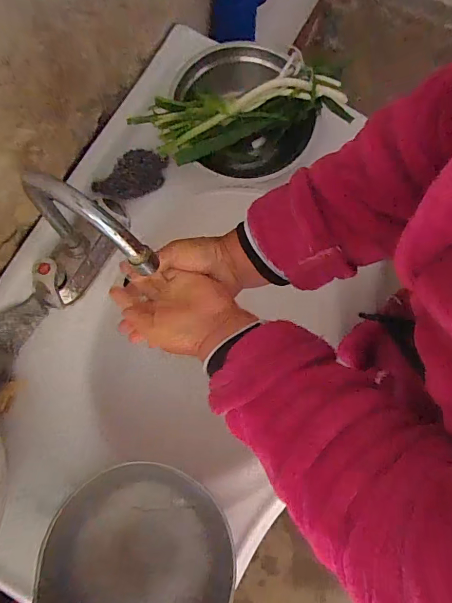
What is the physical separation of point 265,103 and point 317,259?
28.0 cm

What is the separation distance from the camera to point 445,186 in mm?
190

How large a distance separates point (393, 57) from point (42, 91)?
5.638 feet

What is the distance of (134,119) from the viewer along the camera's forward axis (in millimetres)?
543

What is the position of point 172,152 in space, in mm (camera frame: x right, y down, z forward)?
(-70, -196, 523)

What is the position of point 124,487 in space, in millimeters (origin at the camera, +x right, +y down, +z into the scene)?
(-117, 214, 459)

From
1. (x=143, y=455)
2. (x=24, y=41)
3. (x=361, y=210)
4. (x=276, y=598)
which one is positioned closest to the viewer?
(x=361, y=210)

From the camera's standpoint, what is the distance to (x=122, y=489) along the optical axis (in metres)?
0.459

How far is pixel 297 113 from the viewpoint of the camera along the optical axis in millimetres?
535

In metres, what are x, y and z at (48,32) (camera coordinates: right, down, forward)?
(-0.186, -0.282, 0.417)

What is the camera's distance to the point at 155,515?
1.511 ft

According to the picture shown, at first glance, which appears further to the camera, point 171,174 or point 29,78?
point 171,174

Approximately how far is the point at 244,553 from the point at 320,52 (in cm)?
175.7

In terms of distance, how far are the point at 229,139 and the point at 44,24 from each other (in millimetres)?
239

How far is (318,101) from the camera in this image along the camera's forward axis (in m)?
0.528

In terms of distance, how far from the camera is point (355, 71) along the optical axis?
5.524 ft

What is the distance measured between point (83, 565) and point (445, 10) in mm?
2082

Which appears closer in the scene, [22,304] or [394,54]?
[22,304]

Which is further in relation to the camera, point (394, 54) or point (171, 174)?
point (394, 54)

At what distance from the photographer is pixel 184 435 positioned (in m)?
0.518

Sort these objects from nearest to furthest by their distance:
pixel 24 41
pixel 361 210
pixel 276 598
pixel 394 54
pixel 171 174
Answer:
pixel 361 210 → pixel 24 41 → pixel 171 174 → pixel 276 598 → pixel 394 54

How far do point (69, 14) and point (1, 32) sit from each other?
10.1cm

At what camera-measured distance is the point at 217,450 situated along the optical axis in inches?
20.23
